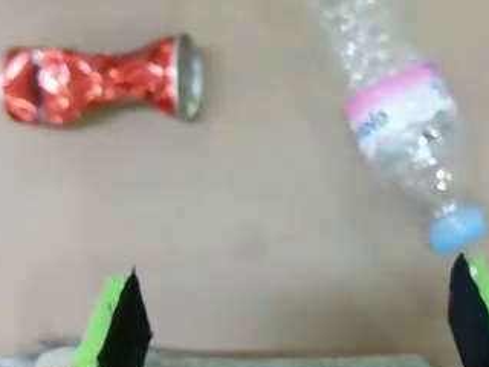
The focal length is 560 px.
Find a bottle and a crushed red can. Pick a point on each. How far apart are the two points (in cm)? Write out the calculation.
Bottle: pixel (402, 116), depth ~ 28.6 cm
Crushed red can: pixel (49, 86), depth ~ 32.4 cm
Gap in the image plane ~ 20.6 cm
Depth gap = 32.4 - 28.6 = 3.8 cm
Straight-line distance = sqrt(gap in the image plane**2 + depth gap**2) = sqrt(20.6**2 + 3.8**2) = 20.9 cm
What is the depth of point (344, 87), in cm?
34.5
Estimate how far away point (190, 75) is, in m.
0.342
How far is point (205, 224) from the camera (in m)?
0.336
